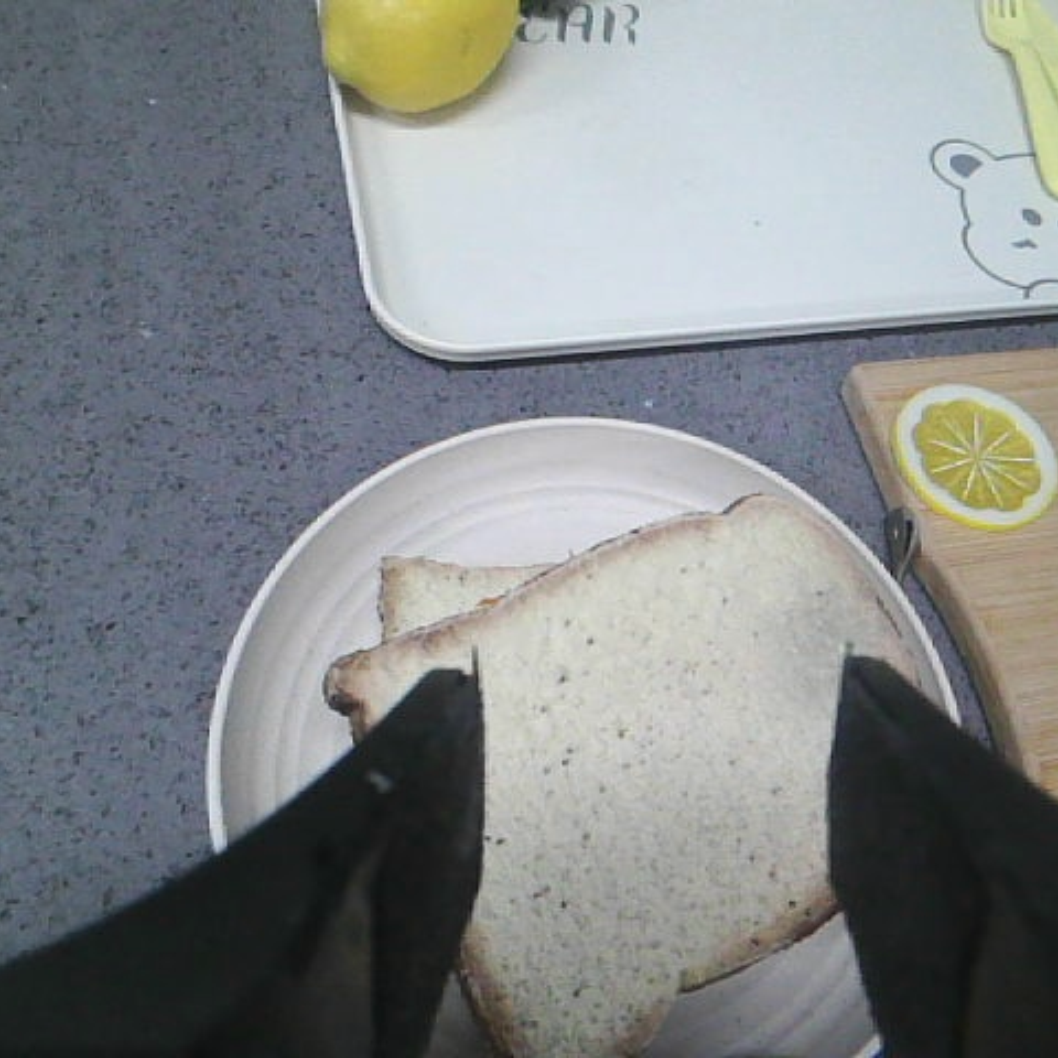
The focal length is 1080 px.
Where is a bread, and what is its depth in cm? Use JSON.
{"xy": [660, 673], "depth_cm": 26.6}
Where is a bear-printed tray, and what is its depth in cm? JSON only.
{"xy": [675, 170], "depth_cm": 44.6}
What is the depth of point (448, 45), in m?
0.403
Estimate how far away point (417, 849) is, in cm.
9.2
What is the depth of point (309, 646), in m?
0.298
